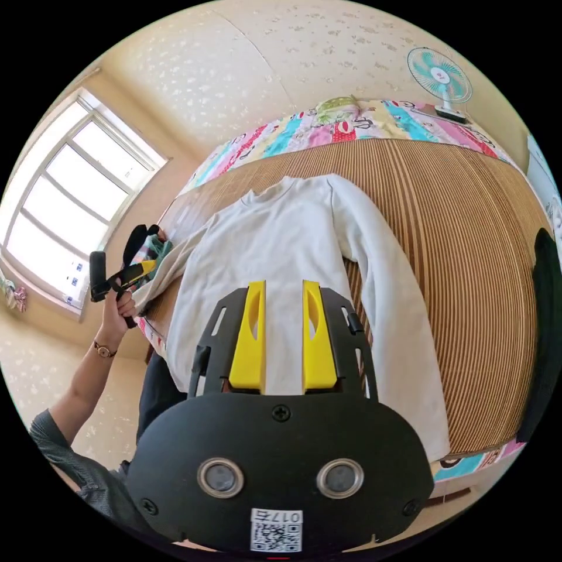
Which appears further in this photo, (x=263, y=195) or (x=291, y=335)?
(x=263, y=195)

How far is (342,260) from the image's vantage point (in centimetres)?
31.0

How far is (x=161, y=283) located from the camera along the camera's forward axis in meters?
0.561

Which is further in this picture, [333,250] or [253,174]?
[253,174]

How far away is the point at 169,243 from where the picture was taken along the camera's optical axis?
2.149 feet

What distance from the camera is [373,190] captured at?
36.1cm

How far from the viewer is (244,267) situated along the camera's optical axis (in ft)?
1.389

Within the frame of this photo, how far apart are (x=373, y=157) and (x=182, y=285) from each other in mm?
778

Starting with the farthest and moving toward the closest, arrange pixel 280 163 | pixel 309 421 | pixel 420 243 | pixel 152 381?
pixel 280 163 > pixel 152 381 > pixel 420 243 > pixel 309 421

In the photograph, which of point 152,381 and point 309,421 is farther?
point 152,381

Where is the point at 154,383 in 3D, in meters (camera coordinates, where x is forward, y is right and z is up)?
(0.434, -0.471, -0.354)

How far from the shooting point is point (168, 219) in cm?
102.5

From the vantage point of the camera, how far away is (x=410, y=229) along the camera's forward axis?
0.926 ft

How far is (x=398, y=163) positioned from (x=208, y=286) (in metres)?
0.707

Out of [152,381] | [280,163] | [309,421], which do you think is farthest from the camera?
[280,163]

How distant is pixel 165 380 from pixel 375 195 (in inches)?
34.78

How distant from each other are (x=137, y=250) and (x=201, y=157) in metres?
1.812

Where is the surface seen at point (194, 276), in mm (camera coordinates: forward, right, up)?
(483, -281, 35)

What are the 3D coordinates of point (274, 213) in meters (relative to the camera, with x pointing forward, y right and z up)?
(0.459, -0.025, 0.215)

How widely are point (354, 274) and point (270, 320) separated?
0.192 m

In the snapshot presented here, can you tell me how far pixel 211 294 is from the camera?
1.412 ft

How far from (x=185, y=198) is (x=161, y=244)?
612 mm

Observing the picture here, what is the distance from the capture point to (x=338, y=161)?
471 mm
